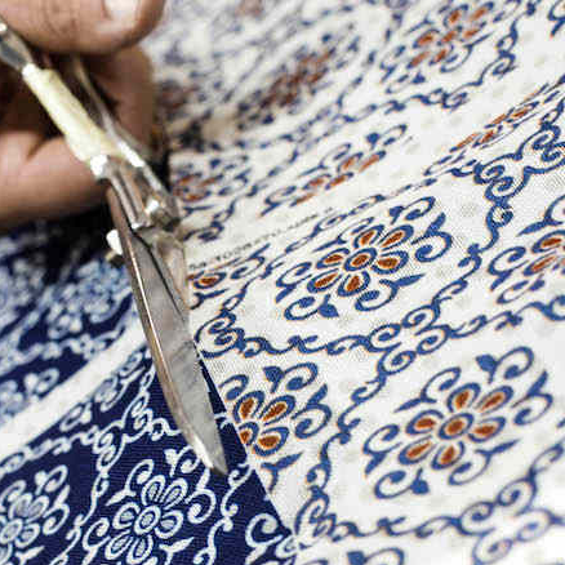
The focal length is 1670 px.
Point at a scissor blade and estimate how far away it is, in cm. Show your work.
Location: (170, 346)
Opposite edges: (109, 186), (217, 472)
Size in the image = sqrt((217 - 109)^2 + (472 - 186)^2) = 306 px
Actual size: about 9.8 cm
Distance from the camera = focal length * actual size / size in the image = 1670 * 9.8 / 306 = 53.5 cm
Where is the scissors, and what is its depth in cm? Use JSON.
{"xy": [123, 195], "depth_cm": 59.1}
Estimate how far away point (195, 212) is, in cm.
64.2
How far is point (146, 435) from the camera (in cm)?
54.6
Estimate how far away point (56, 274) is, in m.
0.69
